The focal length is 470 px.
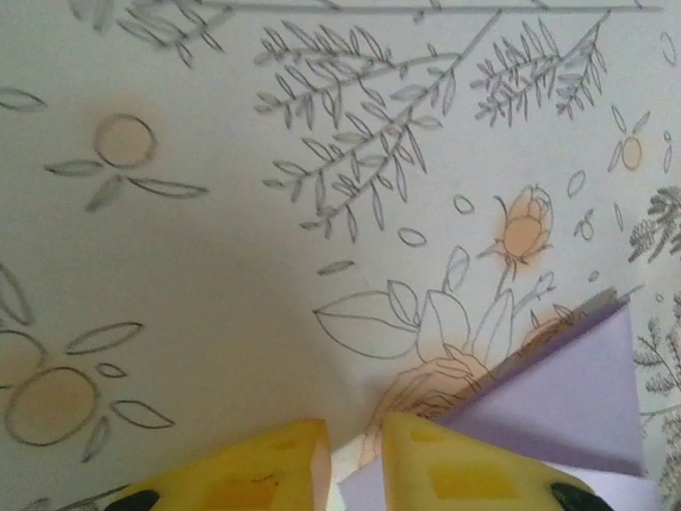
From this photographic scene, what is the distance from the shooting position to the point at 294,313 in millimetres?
89

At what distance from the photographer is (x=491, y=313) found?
0.369ft

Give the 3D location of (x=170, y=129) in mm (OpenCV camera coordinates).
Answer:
(-27, -20, 76)

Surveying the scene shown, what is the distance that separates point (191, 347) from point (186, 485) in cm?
2.3

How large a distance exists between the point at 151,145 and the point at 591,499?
0.267 ft

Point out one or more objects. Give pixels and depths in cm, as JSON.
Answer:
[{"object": "sheet", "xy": [567, 387], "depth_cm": 12.6}]

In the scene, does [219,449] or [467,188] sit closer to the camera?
[219,449]

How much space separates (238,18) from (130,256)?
0.044 m

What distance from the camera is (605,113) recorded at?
0.412 ft

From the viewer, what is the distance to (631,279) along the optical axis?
13.9cm

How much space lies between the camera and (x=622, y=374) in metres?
0.138

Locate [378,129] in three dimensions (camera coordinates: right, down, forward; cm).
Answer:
(0.8, -2.5, 9.3)

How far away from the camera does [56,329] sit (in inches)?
2.77

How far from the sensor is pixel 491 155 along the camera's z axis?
10.8cm

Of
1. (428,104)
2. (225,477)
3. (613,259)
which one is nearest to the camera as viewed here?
(225,477)

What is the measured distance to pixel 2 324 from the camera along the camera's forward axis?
0.221 feet

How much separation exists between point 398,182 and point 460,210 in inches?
0.71
